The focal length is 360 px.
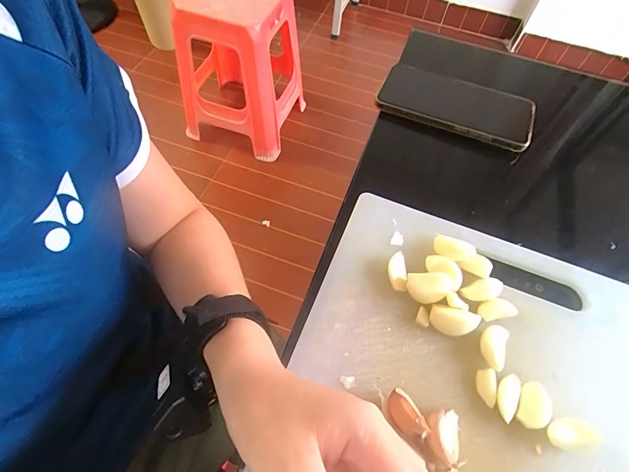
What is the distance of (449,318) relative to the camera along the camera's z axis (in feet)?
0.826

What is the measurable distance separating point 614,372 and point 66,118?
1.278 ft

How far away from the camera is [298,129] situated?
144.4 centimetres

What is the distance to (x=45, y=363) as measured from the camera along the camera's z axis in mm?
214

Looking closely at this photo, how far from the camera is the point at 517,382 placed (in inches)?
9.43

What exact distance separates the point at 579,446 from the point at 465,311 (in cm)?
9.8

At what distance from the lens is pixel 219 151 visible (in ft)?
4.466

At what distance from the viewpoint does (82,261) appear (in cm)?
21.5

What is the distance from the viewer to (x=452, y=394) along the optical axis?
0.237 meters

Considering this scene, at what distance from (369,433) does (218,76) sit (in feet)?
5.259

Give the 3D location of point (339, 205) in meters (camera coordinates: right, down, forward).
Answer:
(0.089, -0.109, 1.262)

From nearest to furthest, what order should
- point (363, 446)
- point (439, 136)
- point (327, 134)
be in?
1. point (363, 446)
2. point (439, 136)
3. point (327, 134)

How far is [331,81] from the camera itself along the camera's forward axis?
5.362 ft

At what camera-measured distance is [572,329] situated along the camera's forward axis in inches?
10.51

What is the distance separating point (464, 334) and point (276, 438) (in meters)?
0.156

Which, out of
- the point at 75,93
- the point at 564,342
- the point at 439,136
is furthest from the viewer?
the point at 439,136

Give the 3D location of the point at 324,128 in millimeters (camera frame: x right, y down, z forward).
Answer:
(43, -439, 1458)

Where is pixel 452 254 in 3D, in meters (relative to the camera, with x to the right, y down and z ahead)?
(0.106, 0.014, 0.275)

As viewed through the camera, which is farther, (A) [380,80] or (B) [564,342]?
(A) [380,80]

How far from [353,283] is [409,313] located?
0.152 feet

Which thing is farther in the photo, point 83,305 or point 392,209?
point 392,209

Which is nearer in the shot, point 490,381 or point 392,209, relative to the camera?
point 490,381

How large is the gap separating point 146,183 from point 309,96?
4.462 ft
